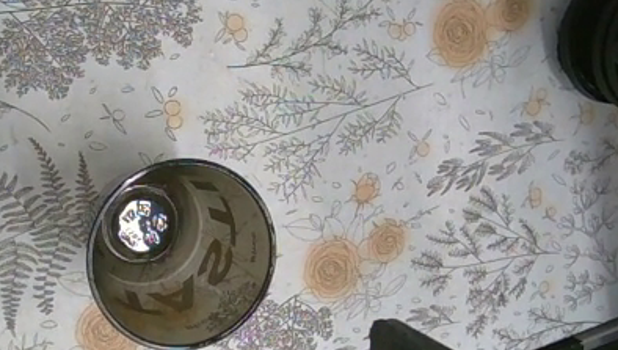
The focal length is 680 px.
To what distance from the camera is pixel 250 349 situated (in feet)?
1.379

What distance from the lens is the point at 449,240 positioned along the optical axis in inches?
18.86

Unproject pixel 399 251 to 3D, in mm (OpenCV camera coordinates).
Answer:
(58, 52, 462)

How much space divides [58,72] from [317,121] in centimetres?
15.8

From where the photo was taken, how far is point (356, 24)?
433mm

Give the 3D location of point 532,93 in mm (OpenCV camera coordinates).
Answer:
(147, -53, 497)

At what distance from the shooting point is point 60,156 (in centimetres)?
35.9

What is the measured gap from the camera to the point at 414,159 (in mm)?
461

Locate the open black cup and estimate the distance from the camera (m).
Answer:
(179,253), 0.382 m

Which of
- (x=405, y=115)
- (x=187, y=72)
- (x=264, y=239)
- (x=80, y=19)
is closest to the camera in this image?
(x=264, y=239)

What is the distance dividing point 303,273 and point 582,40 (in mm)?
235

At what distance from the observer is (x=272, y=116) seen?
1.356 ft

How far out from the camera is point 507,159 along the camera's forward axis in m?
0.493

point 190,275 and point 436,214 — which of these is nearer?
point 190,275

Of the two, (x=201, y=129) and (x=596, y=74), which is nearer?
(x=201, y=129)

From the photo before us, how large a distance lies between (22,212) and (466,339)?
0.318m

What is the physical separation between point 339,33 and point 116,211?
17.3 cm

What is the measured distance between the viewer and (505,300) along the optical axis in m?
0.506
